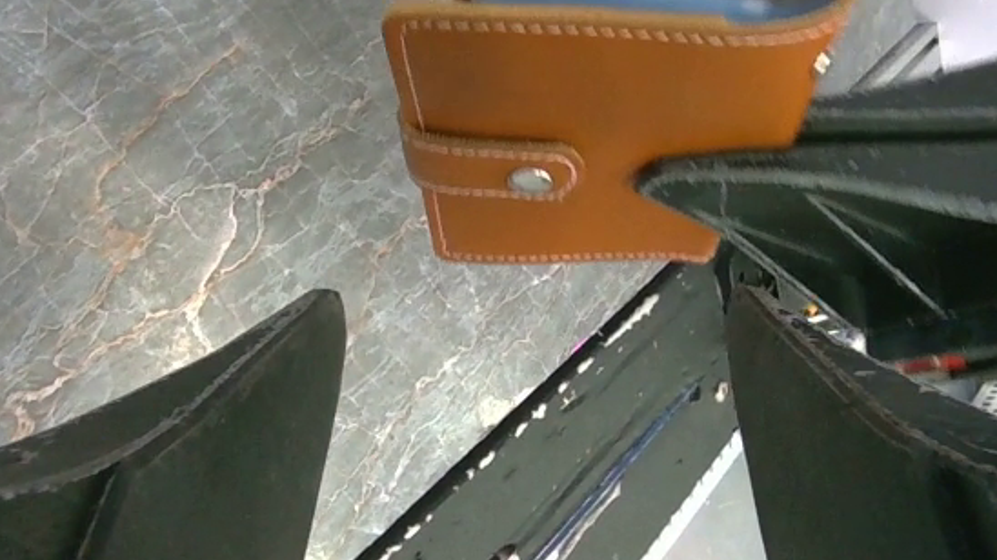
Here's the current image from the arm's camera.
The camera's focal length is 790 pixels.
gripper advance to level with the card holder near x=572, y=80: 0.033 meters.
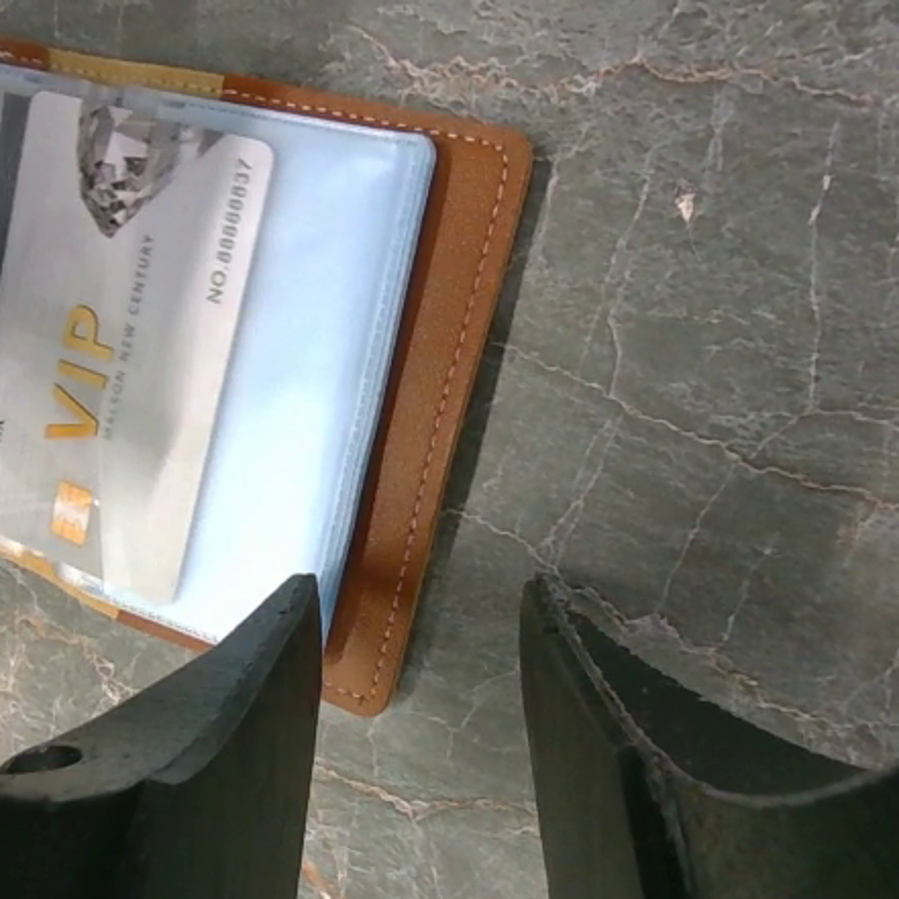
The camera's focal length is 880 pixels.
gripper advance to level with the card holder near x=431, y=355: 0.033 meters.
